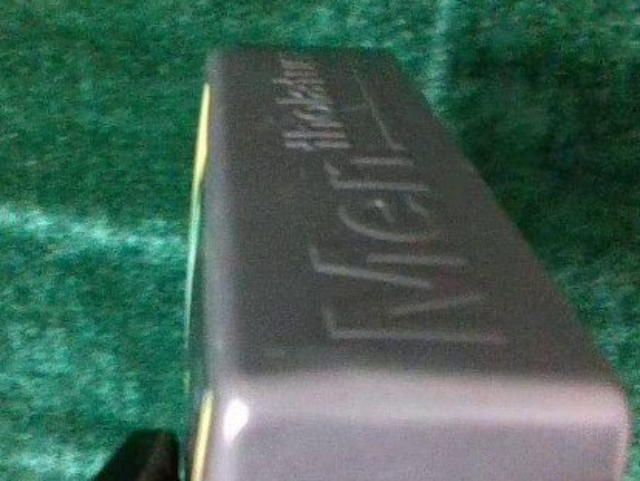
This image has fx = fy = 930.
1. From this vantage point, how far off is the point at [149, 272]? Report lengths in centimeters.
Estimated at 26.6 centimeters.
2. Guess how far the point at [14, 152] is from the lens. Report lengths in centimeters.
Its depth is about 25.2 centimeters.
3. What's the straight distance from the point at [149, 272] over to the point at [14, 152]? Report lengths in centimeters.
Estimated: 4.9 centimeters.
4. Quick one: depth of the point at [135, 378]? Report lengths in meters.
Roughly 0.285 meters.
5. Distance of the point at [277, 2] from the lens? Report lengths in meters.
I'd say 0.226 meters.
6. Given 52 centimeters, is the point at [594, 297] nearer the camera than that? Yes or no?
yes
